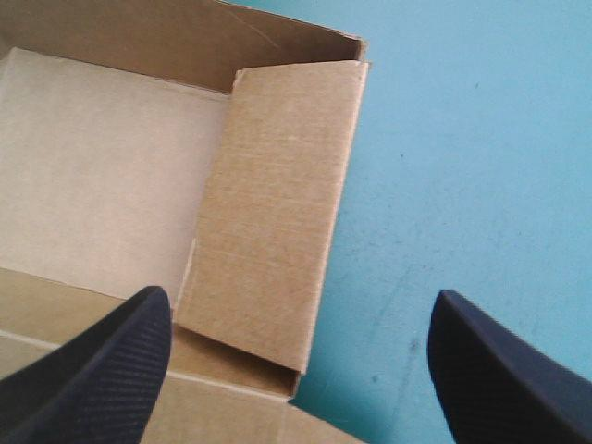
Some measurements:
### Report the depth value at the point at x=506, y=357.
3.4 in.

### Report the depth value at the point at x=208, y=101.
14.9 in.

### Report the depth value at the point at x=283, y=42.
11.5 in.

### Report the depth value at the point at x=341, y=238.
14.1 in.

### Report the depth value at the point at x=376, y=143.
14.6 in.

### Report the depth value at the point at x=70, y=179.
14.5 in.

